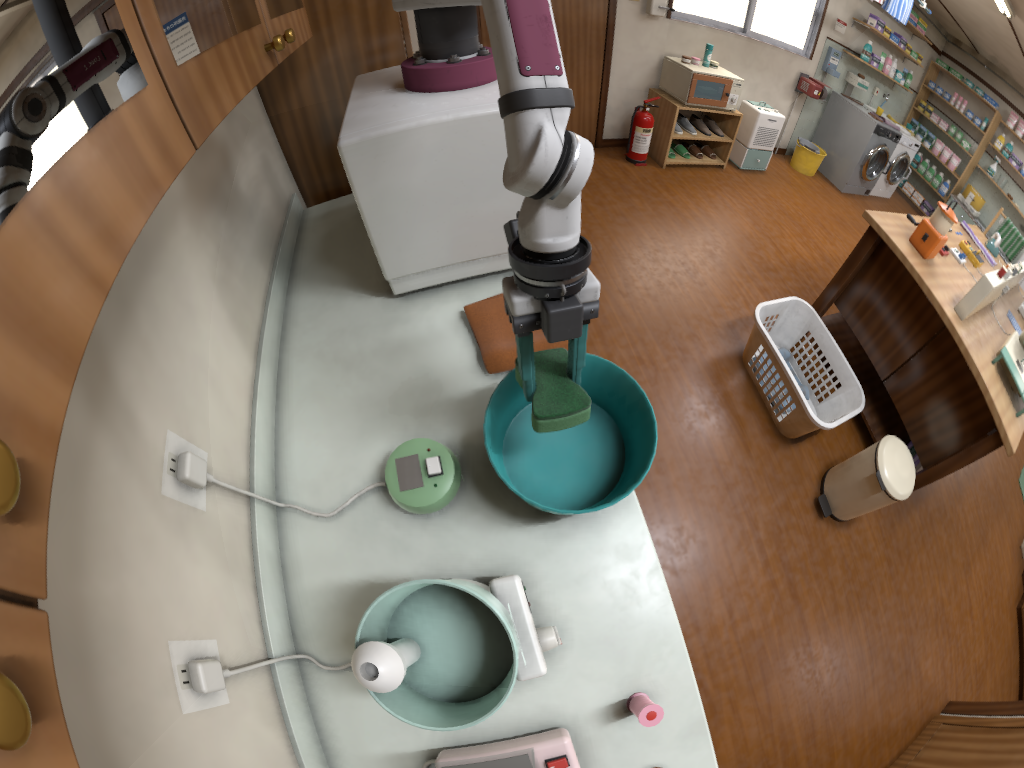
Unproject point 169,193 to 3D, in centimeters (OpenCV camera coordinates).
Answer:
(-48.6, -27.1, 34.7)

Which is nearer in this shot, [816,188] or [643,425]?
[643,425]

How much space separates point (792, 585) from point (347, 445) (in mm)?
1537

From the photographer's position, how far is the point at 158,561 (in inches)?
9.79

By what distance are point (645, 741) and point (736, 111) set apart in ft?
10.418

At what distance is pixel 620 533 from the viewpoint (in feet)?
1.629

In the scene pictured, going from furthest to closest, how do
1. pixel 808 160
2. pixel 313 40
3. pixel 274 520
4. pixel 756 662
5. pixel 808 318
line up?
pixel 808 160 → pixel 808 318 → pixel 756 662 → pixel 313 40 → pixel 274 520

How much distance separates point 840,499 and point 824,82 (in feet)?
11.681

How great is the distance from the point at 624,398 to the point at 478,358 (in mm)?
249

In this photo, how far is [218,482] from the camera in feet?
1.257

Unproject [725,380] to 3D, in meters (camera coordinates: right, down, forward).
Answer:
(0.901, -0.015, 1.462)

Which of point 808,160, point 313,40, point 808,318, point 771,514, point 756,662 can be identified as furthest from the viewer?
point 808,160

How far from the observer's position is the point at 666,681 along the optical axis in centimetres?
38.7

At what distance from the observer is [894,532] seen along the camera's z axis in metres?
1.055

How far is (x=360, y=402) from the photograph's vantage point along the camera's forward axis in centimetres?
60.6

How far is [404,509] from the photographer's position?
20.04 inches

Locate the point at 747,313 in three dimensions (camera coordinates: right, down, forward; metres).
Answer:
(1.157, -0.346, 1.636)

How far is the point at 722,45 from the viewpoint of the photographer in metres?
1.685

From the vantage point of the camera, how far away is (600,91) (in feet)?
6.575

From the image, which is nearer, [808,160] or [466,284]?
[466,284]

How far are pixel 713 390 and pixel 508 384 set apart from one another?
1.246m

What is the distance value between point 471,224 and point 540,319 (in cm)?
34.8

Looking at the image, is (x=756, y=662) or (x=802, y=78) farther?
(x=802, y=78)
